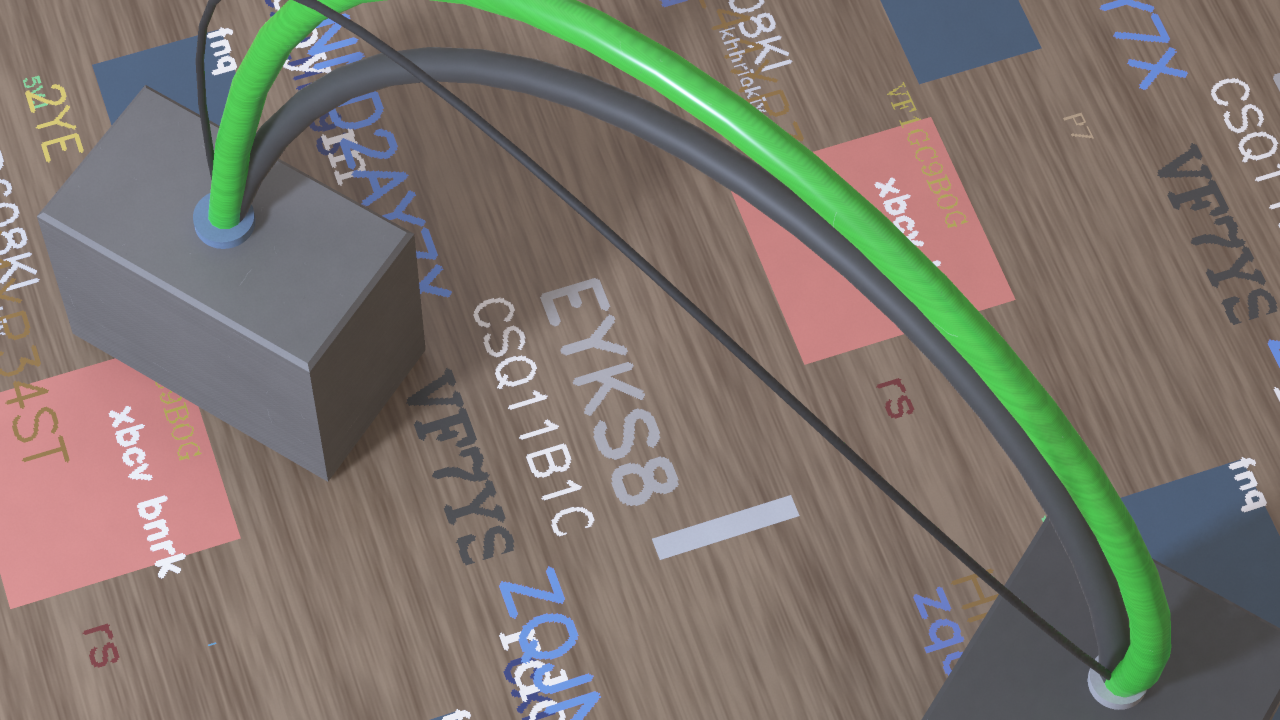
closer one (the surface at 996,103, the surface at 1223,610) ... The surface at 1223,610
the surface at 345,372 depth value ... 1.21m
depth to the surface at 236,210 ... 1.19m
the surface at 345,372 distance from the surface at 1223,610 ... 0.35m
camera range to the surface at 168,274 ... 1.19m
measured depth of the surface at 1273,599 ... 1.24m
